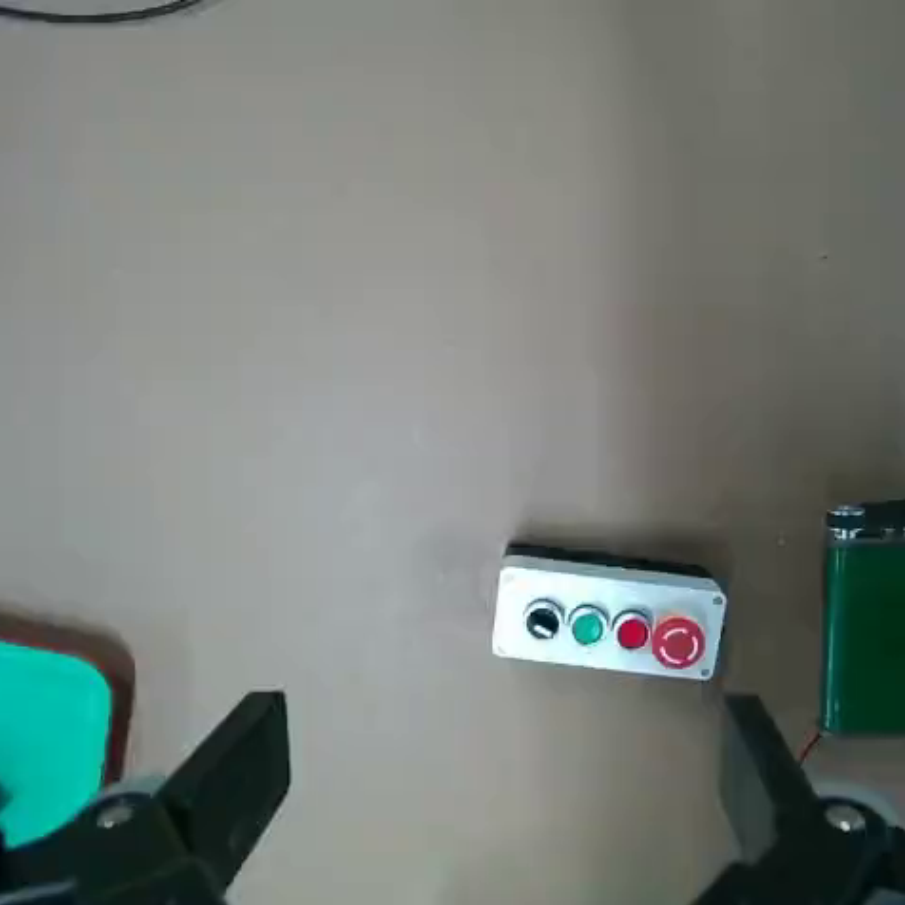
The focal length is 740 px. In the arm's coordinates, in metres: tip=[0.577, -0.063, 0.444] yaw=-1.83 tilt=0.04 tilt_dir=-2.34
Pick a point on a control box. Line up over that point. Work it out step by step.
Control box: at (586, 609)
Where the gripper would land: (530, 450)
Gap right in the image ≈ 0.042 m
Gap up in the image ≈ -0.110 m
Image right, in the arm's axes = (cos(yaw), sin(yaw)) = (cos(-1.83), sin(-1.83)) = (-0.256, -0.967)
Image up, in the arm's axes = (-sin(yaw), cos(yaw)) = (0.967, -0.256)
Move = gap right × image right + gap up × image up = 0.042 × (-0.256, -0.967) + (-0.110) × (0.967, -0.256) = (-0.117, -0.012) m
Target = tip + move = (0.577, -0.063) + (-0.117, -0.012) = (0.460, -0.075) m
Length of the move = √((-0.117)² + (-0.012)²) = 0.118 m
Lined up before moving (within 0.02 m)? 0.118 ≥ 0.02, so no
